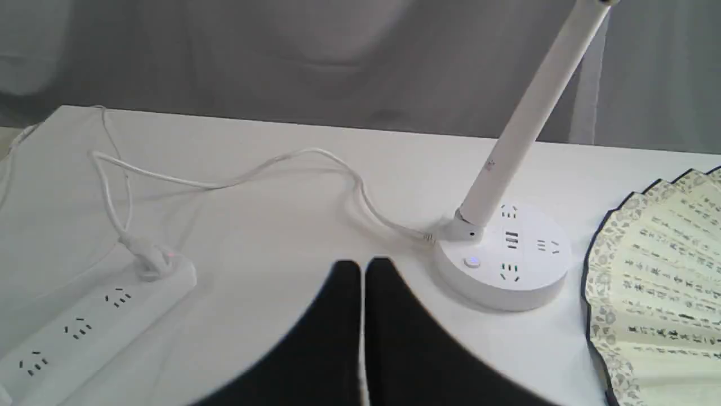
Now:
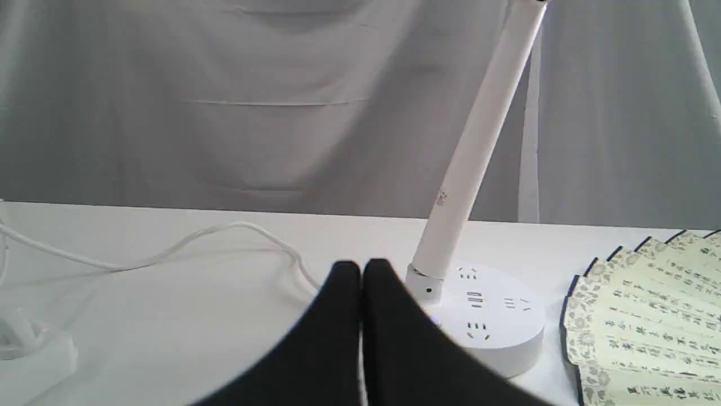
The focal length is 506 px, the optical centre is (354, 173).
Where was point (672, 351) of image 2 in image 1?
[678, 293]
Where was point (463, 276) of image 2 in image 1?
[504, 214]
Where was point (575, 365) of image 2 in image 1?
[589, 304]
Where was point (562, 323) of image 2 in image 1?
[586, 260]
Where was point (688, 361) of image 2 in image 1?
[689, 304]
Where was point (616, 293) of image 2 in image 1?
[642, 232]
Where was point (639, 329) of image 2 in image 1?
[654, 270]
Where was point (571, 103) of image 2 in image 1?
out of view
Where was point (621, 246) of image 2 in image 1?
[660, 178]
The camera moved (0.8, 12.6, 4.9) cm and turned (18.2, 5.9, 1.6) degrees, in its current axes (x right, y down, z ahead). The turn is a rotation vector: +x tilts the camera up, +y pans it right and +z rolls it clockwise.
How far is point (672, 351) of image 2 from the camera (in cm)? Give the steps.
In image 1: (678, 293)
Lens distortion: small
With the camera's turn undone = (678, 293) rotated by (-18.2, -5.9, -1.6) degrees = (651, 459)
Parallax in y = 459 - 351 = 108 px
Pixels from centre = 459 - 173 = 286 px
Depth = (focal length * move down - pixels from centre * move ahead) / parallax = (506 * 12.6 - 286 * 4.9) / 108 = (6375.6 - 1401.4) / 108 = 4974.2 / 108 = 46.1 cm
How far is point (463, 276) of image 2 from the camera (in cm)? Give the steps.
In image 1: (504, 214)
Lens distortion: small
With the camera's turn undone = (504, 214) rotated by (-18.2, -5.9, -1.6) degrees = (461, 379)
Parallax in y = 379 - 276 = 103 px
Pixels from centre = 379 - 173 = 206 px
Depth = (focal length * move down - pixels from centre * move ahead) / parallax = (506 * 12.6 - 206 * 4.9) / 103 = (6375.6 - 1009.4) / 103 = 5366.2 / 103 = 52.1 cm
